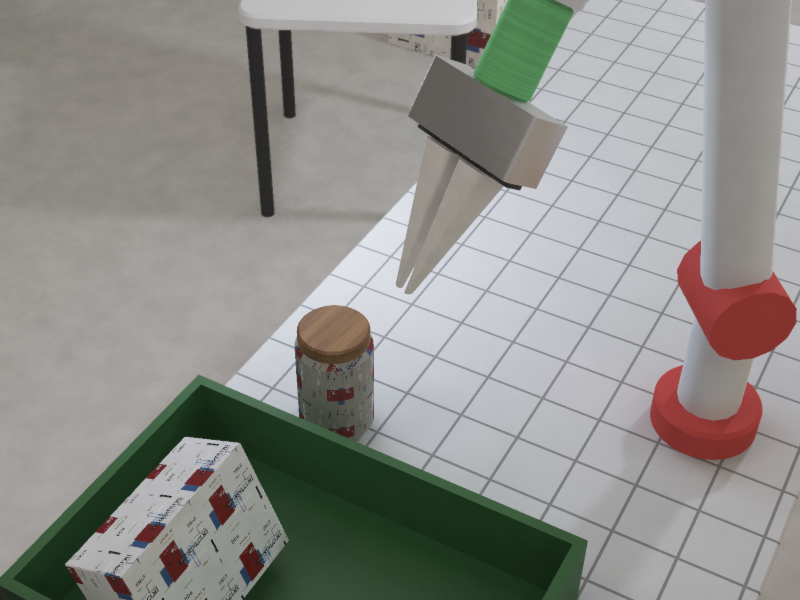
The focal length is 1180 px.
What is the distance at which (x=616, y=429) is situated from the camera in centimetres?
113.1

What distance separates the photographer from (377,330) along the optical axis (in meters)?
1.23

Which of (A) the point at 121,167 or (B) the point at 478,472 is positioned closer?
(B) the point at 478,472

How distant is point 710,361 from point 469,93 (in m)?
0.34

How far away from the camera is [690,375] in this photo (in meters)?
1.08

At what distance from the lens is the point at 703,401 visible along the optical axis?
1081mm

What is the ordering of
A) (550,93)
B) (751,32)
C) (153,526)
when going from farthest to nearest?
(550,93), (153,526), (751,32)

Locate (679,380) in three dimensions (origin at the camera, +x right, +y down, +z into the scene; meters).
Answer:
(0.268, 0.077, 1.132)

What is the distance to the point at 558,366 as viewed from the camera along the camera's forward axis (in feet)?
3.92

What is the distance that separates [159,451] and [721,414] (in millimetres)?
511

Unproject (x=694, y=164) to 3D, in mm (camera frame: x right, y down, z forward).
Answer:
(366, -169, 1470)

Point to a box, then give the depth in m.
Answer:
[185,531], 0.898 m

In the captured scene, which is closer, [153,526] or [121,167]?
[153,526]

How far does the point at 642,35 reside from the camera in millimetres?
1720

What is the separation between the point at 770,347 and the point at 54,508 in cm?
124.1

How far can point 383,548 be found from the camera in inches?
40.11

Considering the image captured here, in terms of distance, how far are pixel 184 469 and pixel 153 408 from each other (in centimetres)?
112.1

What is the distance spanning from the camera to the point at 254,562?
3.152 ft
